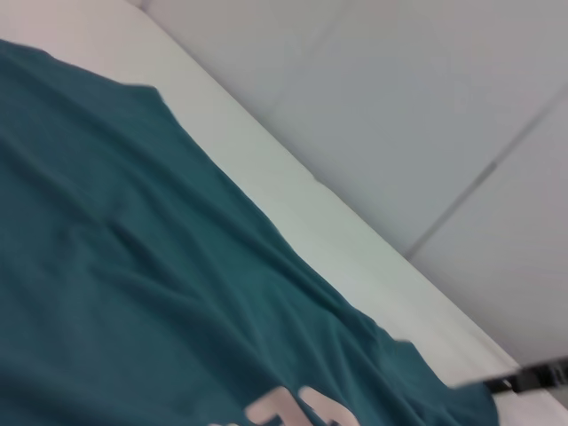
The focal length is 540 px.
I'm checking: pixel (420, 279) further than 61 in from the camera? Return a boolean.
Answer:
false
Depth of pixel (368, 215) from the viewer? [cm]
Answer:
about 93.4 cm
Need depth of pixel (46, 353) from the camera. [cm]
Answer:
about 25.6 cm
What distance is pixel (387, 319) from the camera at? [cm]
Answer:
about 59.2 cm
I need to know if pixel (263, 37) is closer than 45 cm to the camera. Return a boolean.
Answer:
false
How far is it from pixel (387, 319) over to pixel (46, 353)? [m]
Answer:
about 0.409 m
